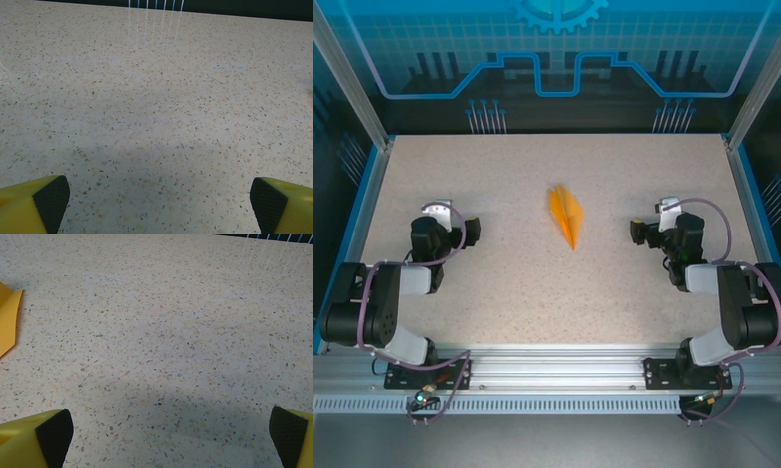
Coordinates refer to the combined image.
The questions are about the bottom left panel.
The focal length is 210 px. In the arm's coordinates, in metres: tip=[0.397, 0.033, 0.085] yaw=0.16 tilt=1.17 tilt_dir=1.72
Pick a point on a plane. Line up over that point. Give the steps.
Plane: pixel (6, 320)
Going straight down, the gripper lands at: (169, 458)
Offset right in the image ≈ -0.187 m
Offset up in the image ≈ 0.140 m
Image right, in the arm's axes = (cos(yaw), sin(yaw)) = (cos(0.16), sin(0.16)) = (0.987, 0.159)
Image up, in the arm's axes = (-sin(yaw), cos(yaw)) = (-0.159, 0.987)
Move = offset right · image right + offset up · image up = -0.187 · (0.987, 0.159) + 0.140 · (-0.159, 0.987) = (-0.207, 0.108) m
Goal = tip + move = (0.397, 0.033) + (-0.207, 0.108) = (0.190, 0.141) m
Distance to move = √((-0.207)² + 0.108²) = 0.233 m
Lined up already (within 0.02 m)? 0.233 ≥ 0.02, so no
